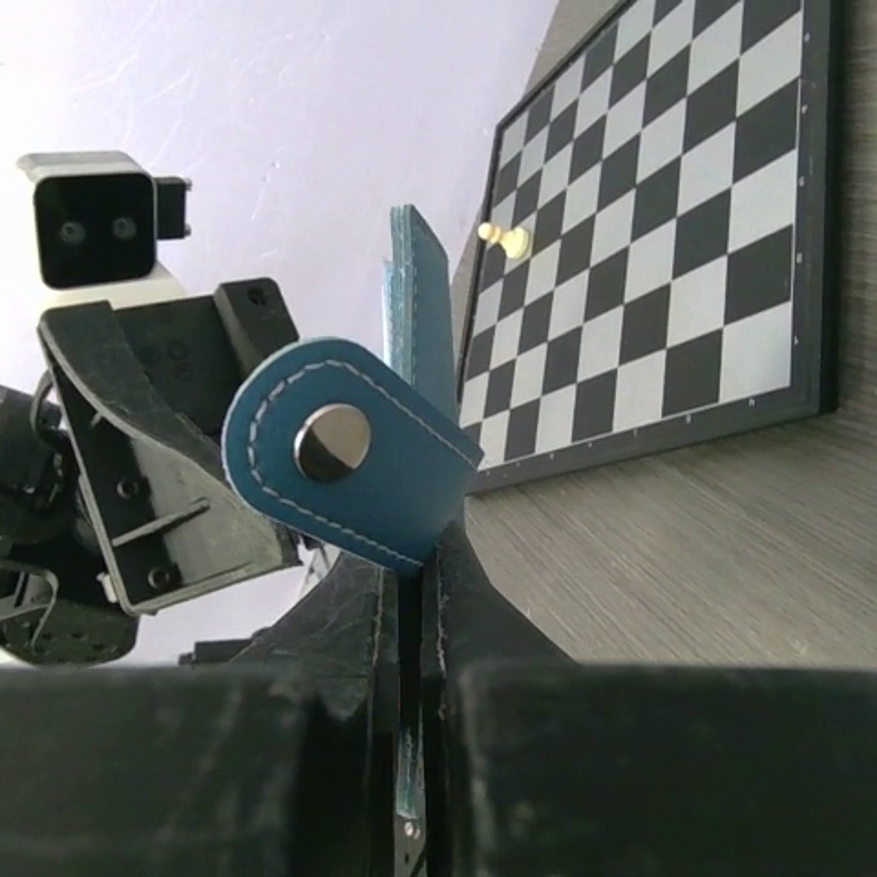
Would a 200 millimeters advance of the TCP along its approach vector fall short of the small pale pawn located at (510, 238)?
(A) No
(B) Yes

B

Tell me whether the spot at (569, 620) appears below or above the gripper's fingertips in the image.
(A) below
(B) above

A

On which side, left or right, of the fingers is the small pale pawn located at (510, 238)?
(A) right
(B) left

A

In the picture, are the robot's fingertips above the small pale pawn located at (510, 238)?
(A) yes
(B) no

B

